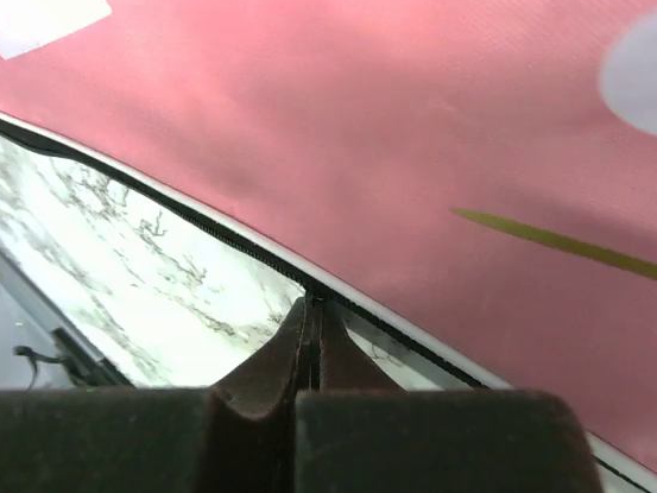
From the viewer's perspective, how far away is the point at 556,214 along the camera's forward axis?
8.5cm

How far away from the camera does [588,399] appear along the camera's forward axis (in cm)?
10.0

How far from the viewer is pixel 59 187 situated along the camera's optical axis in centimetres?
28.0

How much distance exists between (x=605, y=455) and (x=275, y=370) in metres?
0.079

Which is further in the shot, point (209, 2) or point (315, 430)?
point (209, 2)

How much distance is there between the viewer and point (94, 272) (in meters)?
0.315

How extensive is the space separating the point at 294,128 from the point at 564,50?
0.065 m

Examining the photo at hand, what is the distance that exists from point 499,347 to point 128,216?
188 mm

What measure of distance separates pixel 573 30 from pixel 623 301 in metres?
0.049

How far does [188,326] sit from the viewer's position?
243 millimetres

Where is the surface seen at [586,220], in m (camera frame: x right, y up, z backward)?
(0.046, 0.005, -0.082)

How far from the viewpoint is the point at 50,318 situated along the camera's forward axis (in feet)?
1.644

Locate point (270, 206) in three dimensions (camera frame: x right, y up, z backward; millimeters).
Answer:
(-17, 12, -139)

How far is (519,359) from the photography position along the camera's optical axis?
0.348ft

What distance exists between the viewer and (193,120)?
145 millimetres

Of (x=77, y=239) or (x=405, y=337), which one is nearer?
(x=405, y=337)

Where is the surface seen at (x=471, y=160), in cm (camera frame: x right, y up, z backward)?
(2.8, 1.7, -9.1)

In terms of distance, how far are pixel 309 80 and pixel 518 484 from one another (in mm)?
97

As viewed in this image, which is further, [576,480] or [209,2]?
[209,2]

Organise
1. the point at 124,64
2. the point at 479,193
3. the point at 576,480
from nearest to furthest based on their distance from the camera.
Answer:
1. the point at 576,480
2. the point at 479,193
3. the point at 124,64

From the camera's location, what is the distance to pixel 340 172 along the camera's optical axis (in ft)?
0.376

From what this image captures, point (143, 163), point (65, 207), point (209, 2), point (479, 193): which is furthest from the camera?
point (65, 207)

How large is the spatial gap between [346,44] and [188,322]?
182 millimetres
